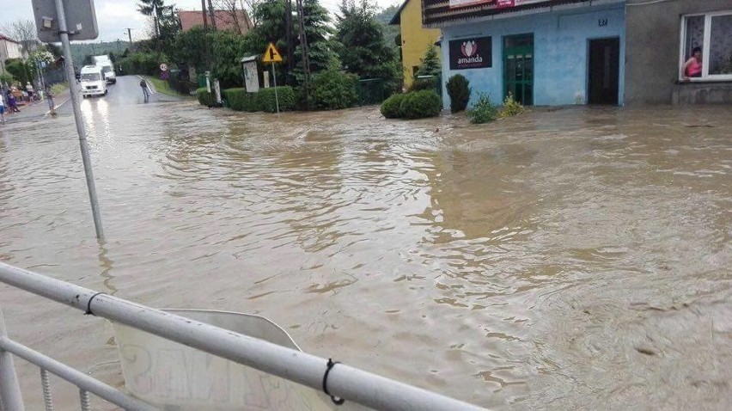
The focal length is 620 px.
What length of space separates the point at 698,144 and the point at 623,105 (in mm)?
7919

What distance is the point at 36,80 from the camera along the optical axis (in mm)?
59906

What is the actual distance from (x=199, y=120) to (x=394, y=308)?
2482cm

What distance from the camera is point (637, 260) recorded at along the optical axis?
5.50 m

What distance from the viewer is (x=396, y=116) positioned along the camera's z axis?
2147 cm

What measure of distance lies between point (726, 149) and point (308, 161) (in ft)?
25.4

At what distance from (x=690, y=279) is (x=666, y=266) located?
11.9 inches

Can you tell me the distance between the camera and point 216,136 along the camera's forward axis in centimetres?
2008

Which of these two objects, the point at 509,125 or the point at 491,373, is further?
the point at 509,125

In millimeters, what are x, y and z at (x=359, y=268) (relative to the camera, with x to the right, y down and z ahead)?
(-61, 600, 5883)

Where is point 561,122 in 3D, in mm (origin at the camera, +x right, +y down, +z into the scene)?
(5103, -2164, 16156)

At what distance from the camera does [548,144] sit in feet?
41.7

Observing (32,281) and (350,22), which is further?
(350,22)

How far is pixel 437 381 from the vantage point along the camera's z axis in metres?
3.80

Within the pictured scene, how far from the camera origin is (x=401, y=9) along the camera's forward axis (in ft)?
115

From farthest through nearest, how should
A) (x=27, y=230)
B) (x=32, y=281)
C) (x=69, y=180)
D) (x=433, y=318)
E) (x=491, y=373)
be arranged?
(x=69, y=180) → (x=27, y=230) → (x=433, y=318) → (x=491, y=373) → (x=32, y=281)

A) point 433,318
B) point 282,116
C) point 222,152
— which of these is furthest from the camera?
point 282,116

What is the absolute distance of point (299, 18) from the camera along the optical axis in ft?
91.9

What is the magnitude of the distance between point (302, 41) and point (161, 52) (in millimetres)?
52072

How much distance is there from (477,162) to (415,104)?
31.6 ft

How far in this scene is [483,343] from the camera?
422cm

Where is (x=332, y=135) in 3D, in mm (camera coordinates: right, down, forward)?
(-979, -2021, 17859)

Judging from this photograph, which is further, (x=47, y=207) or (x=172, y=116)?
(x=172, y=116)
